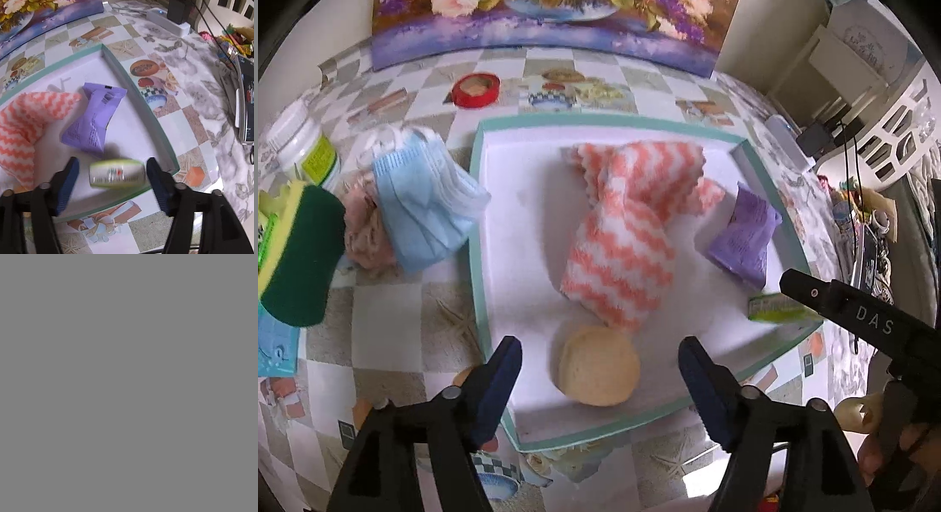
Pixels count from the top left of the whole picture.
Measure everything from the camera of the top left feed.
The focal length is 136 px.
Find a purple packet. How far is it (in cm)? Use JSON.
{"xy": [93, 118], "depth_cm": 15.5}
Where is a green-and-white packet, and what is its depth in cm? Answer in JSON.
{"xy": [117, 173], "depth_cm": 10.8}
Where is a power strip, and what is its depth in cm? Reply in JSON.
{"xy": [168, 20], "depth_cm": 23.3}
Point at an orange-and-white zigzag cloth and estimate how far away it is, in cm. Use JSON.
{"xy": [20, 122], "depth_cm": 15.5}
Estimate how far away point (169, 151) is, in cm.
14.9
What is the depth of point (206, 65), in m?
0.212
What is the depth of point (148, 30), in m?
0.257
